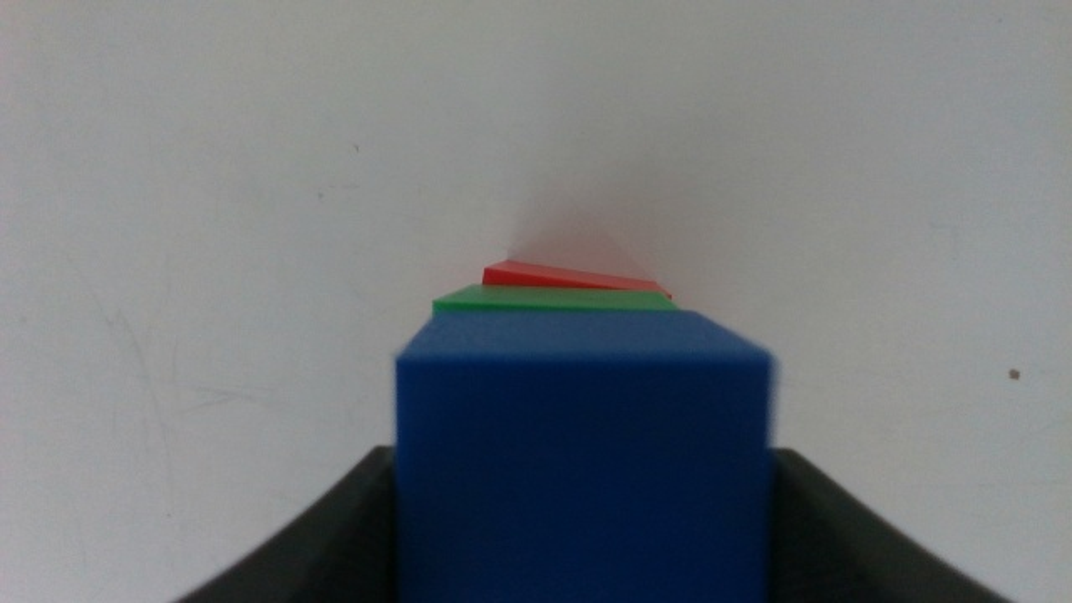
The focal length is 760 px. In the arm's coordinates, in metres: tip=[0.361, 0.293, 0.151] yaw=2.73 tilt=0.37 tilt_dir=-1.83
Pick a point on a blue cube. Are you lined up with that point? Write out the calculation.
Blue cube: at (582, 454)
Spot straight below the gripper: (571, 509)
Offset right in the image ~ 0.002 m
Offset up in the image ~ 0.012 m
Image right, in the arm's axes = (cos(yaw), sin(yaw)) = (cos(2.73), sin(2.73)) = (-0.916, 0.400)
Image up, in the arm's axes = (-sin(yaw), cos(yaw)) = (-0.400, -0.916)
Move = offset right * image right + offset up * image up = 0.002 * (-0.916, 0.400) + 0.012 * (-0.400, -0.916) = (-0.007, -0.010) m
Target = tip + move = (0.361, 0.293) + (-0.007, -0.010) = (0.354, 0.283) m
Distance to move = sqrt((-0.007)**2 + (-0.010)**2) = 0.012 m
Lined up (within 0.02 m)? 0.012 < 0.02, so yes
